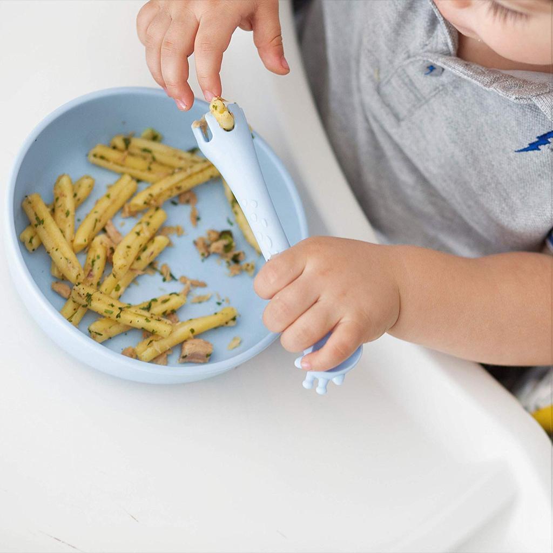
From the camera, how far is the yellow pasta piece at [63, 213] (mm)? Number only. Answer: 448
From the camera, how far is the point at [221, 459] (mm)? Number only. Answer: 431
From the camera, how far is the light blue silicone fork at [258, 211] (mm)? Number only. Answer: 412
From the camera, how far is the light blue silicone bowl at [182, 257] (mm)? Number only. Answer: 471
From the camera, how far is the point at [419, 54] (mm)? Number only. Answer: 501
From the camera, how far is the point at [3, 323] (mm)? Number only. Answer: 426
